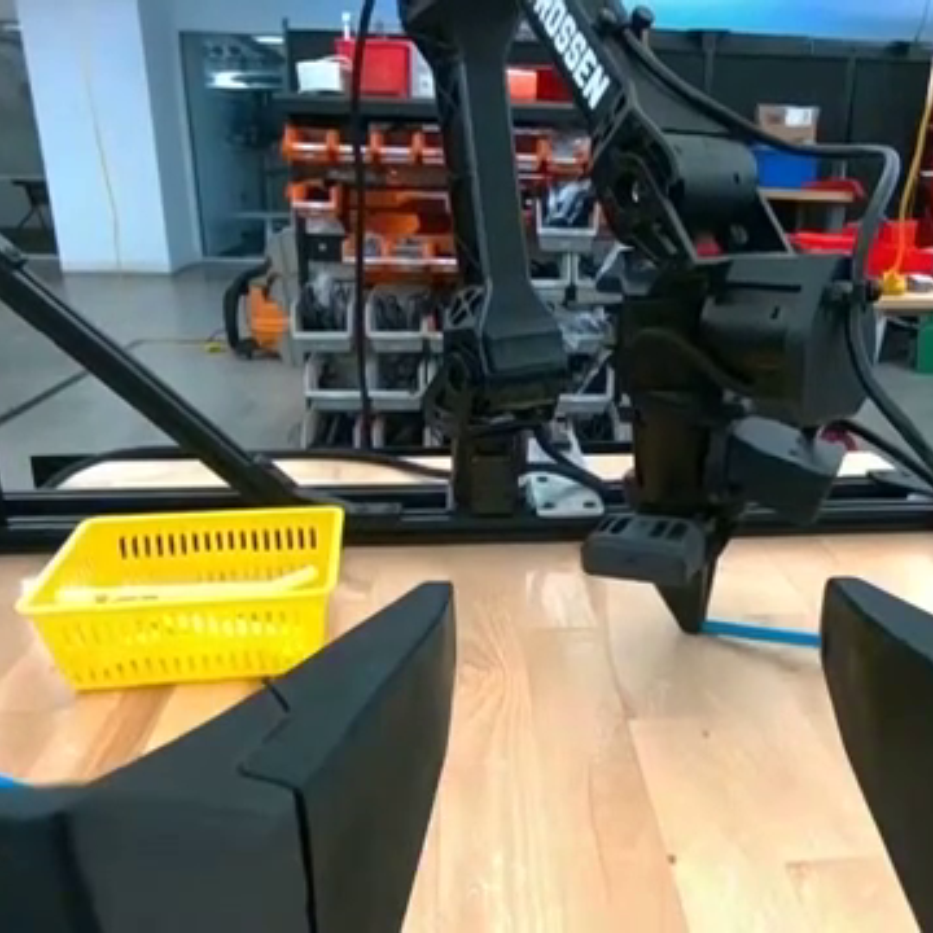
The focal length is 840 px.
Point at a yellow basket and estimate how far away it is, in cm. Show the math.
Pixel: (208, 636)
Opposite edges: (16, 608), (332, 590)
Apparent span = sqrt((332 - 16)^2 + (608 - 590)^2) = 317 px
True span ≈ 15.1 cm
Distance = focal length * true span / apparent span = 840 * 15.1 / 317 = 40.0 cm
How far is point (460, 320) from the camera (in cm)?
57.4
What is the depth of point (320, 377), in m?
2.26
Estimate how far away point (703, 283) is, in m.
0.40
